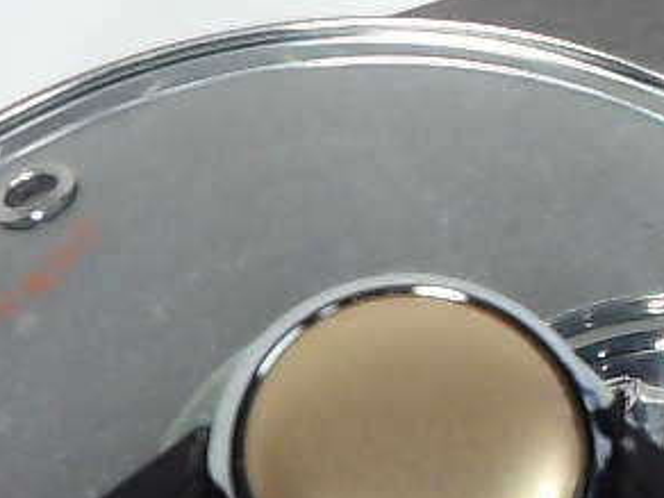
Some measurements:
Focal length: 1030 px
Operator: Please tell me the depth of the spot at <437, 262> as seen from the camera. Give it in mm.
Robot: Looks like 173 mm.
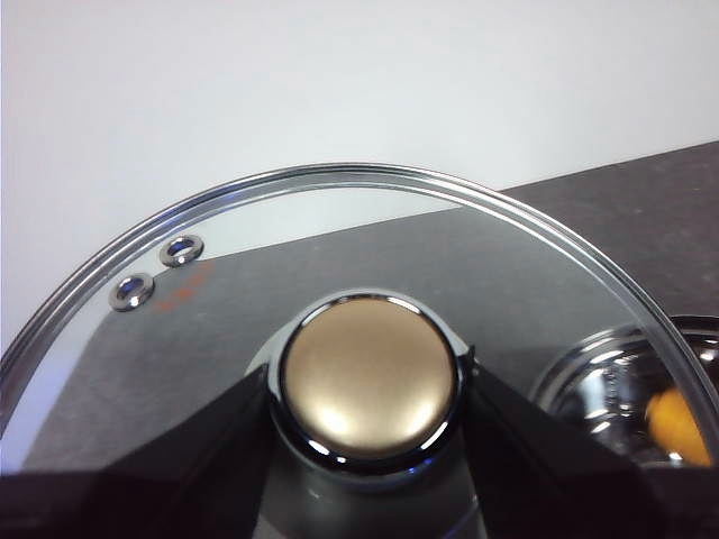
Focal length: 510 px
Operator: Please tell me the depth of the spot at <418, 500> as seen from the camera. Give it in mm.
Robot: Looks like 116 mm.
